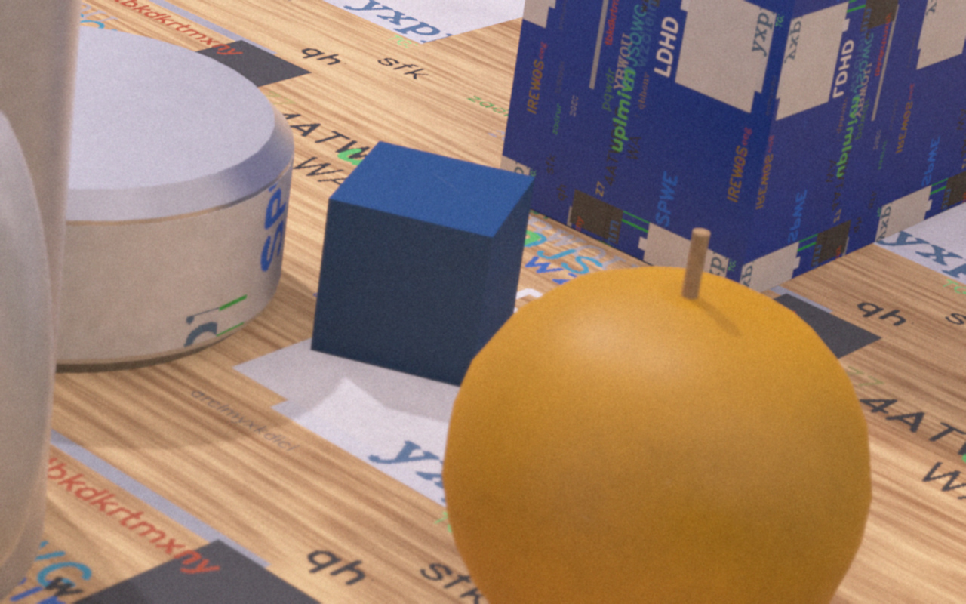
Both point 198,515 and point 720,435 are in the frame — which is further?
point 198,515

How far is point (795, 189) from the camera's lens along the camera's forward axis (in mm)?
513

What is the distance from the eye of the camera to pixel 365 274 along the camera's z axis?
1.517 feet

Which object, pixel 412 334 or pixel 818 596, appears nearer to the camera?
pixel 818 596

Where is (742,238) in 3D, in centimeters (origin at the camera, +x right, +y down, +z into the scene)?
(5.0, -1.2, 50.7)

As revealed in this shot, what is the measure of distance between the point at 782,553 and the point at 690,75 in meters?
0.16

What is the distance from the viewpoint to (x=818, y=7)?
0.49 metres

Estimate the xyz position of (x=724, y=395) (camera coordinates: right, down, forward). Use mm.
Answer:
(33, 13, 360)

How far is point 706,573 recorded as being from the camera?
0.36 meters

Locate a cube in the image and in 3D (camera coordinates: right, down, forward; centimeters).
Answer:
[419, 262], at (-1.1, -0.7, 45.9)

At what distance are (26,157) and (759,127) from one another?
0.603 feet

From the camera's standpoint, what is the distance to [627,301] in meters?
0.37

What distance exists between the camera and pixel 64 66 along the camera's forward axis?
36.0 cm

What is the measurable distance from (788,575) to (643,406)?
0.03 meters

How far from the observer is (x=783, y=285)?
525 millimetres

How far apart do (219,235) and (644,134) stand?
10.3cm

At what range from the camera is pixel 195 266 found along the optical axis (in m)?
0.45

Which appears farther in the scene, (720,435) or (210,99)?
(210,99)
